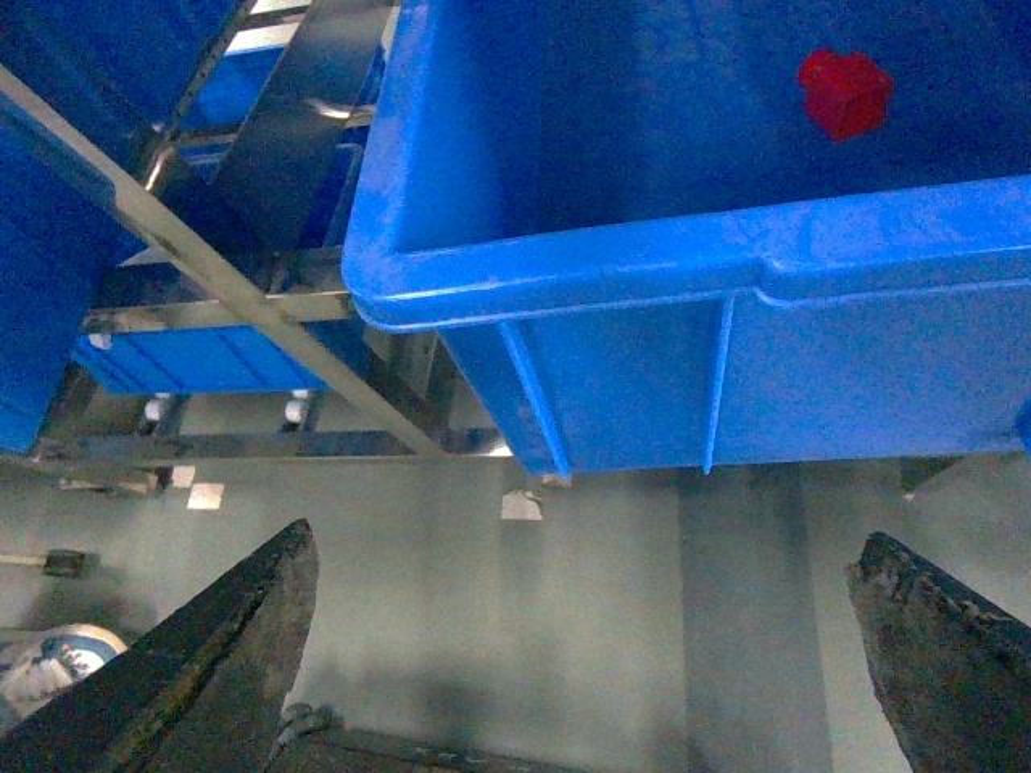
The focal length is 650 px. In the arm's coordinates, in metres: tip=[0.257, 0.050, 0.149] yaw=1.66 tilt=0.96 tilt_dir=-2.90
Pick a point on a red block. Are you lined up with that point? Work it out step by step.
Red block: at (841, 89)
Going straight down, the gripper lands at: (675, 671)
Offset right in the picture ≈ 0.132 m
Offset up in the picture ≈ 0.310 m
Picture right, in the arm's axes = (cos(yaw), sin(yaw)) = (cos(1.66), sin(1.66)) = (-0.089, 0.996)
Picture up, in the arm's axes = (-sin(yaw), cos(yaw)) = (-0.996, -0.089)
Move = offset right × picture right + offset up × picture up = 0.132 × (-0.089, 0.996) + 0.310 × (-0.996, -0.089) = (-0.321, 0.104) m
Target = tip + move = (0.257, 0.050) + (-0.321, 0.104) = (-0.064, 0.154) m
Distance to move = √((-0.321)² + 0.104²) = 0.337 m
Lined up (within 0.02 m)? 0.337 ≥ 0.02, so no
